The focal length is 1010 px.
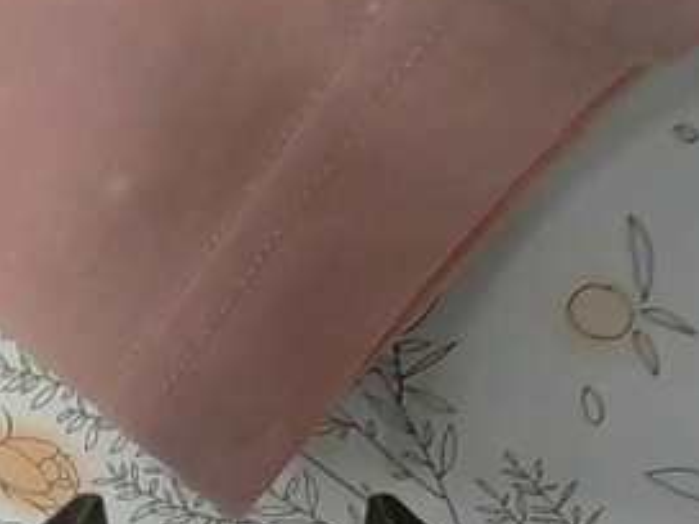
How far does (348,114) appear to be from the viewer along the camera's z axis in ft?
0.409

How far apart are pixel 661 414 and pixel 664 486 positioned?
0.012 m

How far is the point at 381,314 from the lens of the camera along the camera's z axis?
132mm

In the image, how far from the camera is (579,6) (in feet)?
0.356

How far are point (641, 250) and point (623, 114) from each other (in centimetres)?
1.8

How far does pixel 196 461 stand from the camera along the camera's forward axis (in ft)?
0.463

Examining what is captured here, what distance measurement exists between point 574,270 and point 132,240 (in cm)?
5.9

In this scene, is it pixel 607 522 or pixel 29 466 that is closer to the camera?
pixel 607 522

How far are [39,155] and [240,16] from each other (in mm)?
35

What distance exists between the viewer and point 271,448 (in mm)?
139

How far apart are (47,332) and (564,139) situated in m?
0.076

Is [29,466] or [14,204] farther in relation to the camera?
[29,466]

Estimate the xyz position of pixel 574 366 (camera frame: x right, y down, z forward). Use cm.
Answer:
(3.1, 1.5, 14.3)

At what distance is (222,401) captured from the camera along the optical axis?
13.8 centimetres

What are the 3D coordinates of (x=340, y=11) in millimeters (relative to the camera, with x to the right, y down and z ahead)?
(-1, -29, 122)

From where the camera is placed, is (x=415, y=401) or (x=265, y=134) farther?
(x=415, y=401)

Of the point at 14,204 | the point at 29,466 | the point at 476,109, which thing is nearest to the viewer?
the point at 476,109

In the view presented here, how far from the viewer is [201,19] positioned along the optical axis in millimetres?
127

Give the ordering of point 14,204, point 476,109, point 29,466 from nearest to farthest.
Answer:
1. point 476,109
2. point 14,204
3. point 29,466

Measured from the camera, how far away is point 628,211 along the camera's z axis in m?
0.133

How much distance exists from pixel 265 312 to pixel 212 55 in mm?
33

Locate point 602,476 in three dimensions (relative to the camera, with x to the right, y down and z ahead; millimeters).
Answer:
(37, 31, 149)

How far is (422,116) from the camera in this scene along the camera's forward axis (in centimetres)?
12.3
